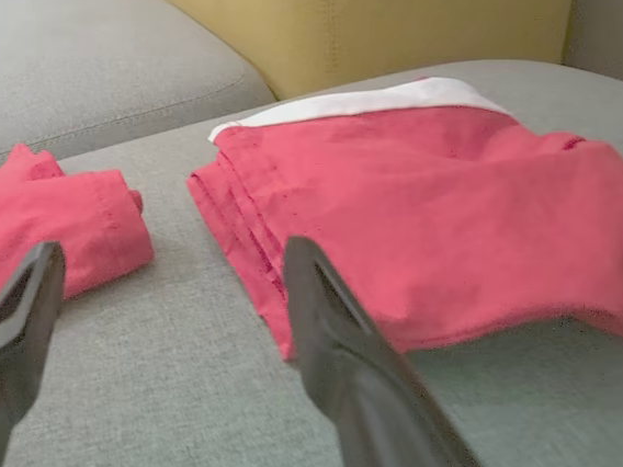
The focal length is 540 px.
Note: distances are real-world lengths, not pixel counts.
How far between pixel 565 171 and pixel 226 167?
0.429 feet

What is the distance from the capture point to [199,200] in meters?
0.25

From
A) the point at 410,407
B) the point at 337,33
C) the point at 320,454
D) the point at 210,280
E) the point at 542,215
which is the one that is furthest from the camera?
the point at 337,33

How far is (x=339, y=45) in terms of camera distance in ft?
1.88

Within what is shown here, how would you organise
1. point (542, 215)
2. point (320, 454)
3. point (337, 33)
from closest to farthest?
point (320, 454), point (542, 215), point (337, 33)

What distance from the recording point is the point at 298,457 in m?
0.18

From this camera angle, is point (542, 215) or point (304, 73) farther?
point (304, 73)

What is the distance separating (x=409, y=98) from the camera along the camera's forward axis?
0.969ft

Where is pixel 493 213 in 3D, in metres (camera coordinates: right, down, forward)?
(0.062, -0.007, 0.214)

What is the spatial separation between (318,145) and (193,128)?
0.593 ft

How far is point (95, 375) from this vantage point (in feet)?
0.67

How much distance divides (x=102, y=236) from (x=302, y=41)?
1.405ft

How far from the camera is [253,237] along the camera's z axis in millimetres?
234

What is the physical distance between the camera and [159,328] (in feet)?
0.73

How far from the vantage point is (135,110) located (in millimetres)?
557

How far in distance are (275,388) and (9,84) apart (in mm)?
563

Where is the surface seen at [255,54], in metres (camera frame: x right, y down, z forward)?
(-0.069, -0.227, 0.688)

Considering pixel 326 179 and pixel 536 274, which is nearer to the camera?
pixel 536 274

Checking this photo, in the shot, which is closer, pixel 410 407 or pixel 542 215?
pixel 410 407

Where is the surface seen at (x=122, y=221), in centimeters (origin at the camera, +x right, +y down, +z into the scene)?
(-8.1, -0.5, 22.7)

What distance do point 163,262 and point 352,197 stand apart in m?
0.10

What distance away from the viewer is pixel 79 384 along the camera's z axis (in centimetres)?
19.9

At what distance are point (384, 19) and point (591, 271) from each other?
1.410 ft
